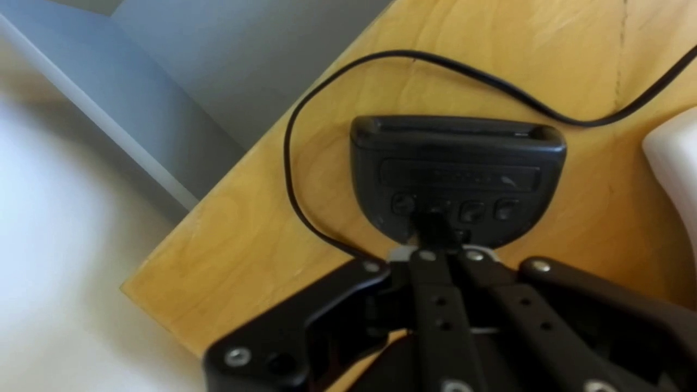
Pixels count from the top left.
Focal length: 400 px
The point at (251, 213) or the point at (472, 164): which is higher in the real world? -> the point at (472, 164)
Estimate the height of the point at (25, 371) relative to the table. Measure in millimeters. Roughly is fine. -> 29 millimetres
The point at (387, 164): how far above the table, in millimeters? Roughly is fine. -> 39 millimetres
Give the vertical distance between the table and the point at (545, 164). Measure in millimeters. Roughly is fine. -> 39 millimetres
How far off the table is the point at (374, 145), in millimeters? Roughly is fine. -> 39 millimetres
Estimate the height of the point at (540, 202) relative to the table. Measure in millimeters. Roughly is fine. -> 37 millimetres
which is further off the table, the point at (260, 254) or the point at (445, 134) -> the point at (445, 134)
